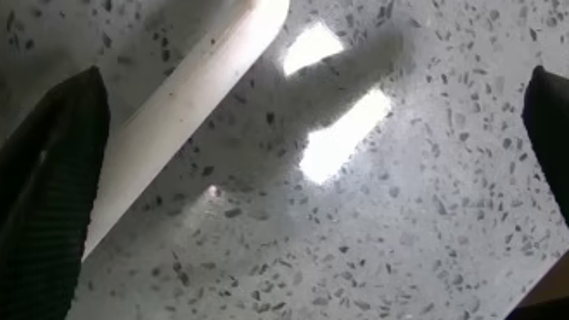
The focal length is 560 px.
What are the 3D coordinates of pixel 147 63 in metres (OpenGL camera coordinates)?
(-0.034, 0.024, -0.137)

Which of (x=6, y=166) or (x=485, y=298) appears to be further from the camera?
(x=485, y=298)

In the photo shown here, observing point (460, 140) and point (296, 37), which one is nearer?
point (296, 37)

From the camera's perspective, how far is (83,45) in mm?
132

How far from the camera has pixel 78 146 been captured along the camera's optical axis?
10.5 cm

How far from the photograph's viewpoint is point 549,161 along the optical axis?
11.8cm

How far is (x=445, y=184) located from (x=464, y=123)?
1.9 cm

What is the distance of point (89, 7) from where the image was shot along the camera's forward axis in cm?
13.0

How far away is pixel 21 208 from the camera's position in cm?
8.8

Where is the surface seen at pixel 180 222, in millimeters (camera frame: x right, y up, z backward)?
(-28, -17, -153)

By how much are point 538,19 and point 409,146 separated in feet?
0.177

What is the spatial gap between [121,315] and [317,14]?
0.098 m

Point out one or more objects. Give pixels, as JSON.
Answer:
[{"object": "white loop handle", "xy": [206, 49]}]

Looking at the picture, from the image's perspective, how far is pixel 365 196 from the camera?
0.166 meters

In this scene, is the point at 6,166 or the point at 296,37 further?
the point at 296,37

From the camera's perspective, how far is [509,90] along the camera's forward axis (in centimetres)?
16.9

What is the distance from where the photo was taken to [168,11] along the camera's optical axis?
0.135 m

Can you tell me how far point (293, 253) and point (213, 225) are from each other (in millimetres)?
26
